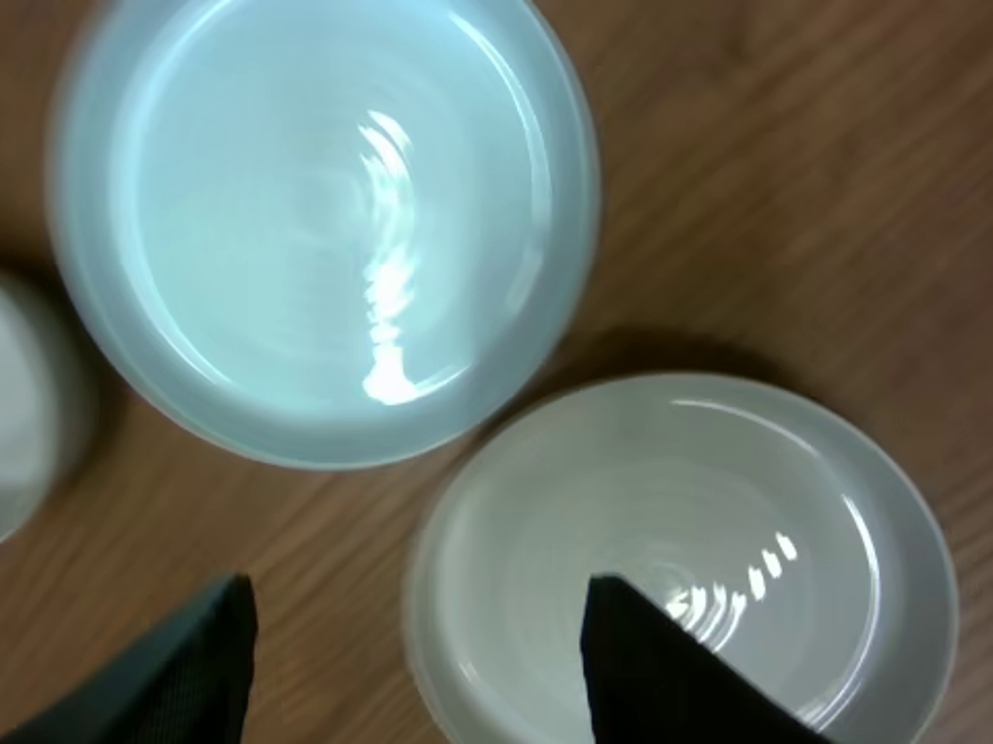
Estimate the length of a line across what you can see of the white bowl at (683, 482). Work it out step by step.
True size ≈ 19.3 cm
Edges: (414, 559), (948, 559)
Apparent size = 948 - 414 = 534 px
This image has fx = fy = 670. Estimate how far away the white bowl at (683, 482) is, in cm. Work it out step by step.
Distance = focal length · true size / apparent size = 670 · 19.3 / 534 = 24.2 cm
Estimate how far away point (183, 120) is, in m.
0.26
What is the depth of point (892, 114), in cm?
21.9
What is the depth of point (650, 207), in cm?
23.7
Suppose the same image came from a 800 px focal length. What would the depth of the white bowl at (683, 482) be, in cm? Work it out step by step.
Distance = focal length · true size / apparent size = 800 · 19.3 / 534 = 28.9 cm
